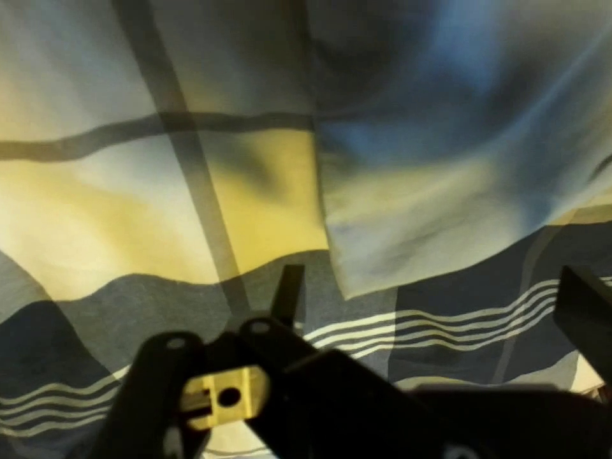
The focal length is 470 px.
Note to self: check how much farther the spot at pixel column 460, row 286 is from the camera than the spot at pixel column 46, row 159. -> The spot at pixel column 460, row 286 is farther from the camera than the spot at pixel column 46, row 159 by 3.5 inches.
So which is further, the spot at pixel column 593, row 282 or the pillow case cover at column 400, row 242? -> Of the spot at pixel column 593, row 282 and the pillow case cover at column 400, row 242, the camera is farther from the pillow case cover at column 400, row 242.
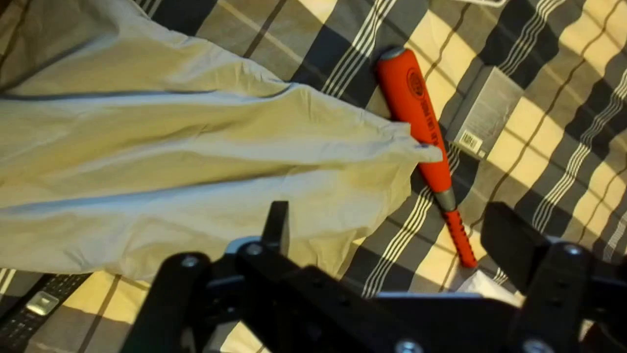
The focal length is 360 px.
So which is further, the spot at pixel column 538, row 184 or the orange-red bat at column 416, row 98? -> Of the spot at pixel column 538, row 184 and the orange-red bat at column 416, row 98, the camera is farther from the spot at pixel column 538, row 184.
